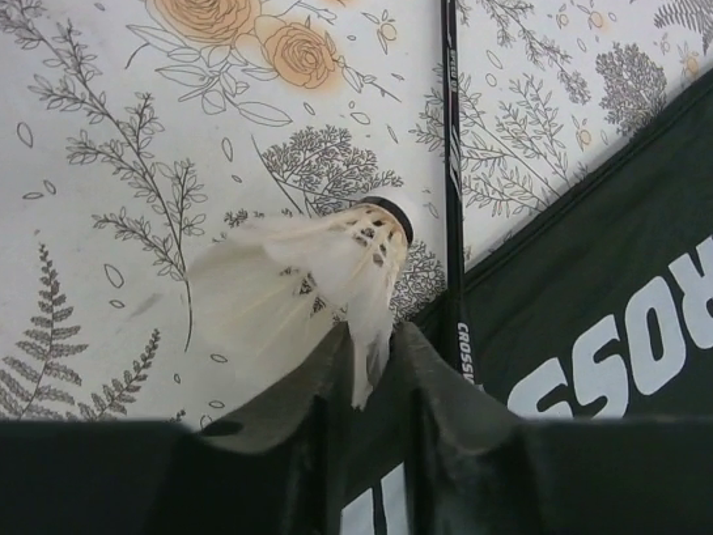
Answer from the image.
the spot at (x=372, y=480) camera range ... 0.189 m.
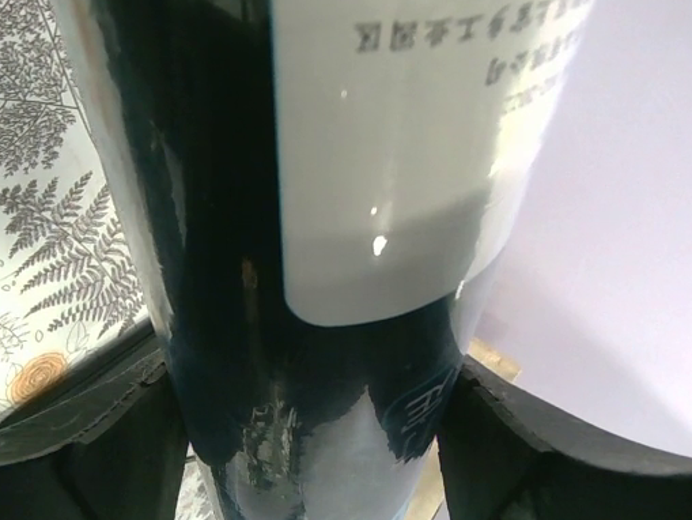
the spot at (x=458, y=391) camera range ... 0.115 m.
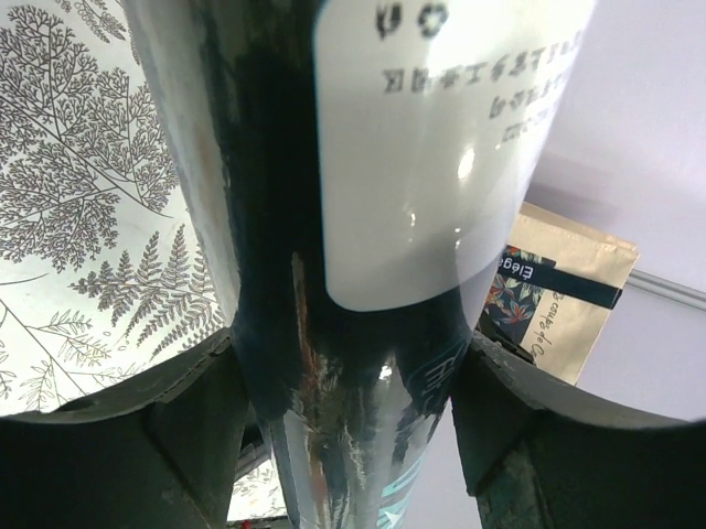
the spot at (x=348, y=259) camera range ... 0.070 m.
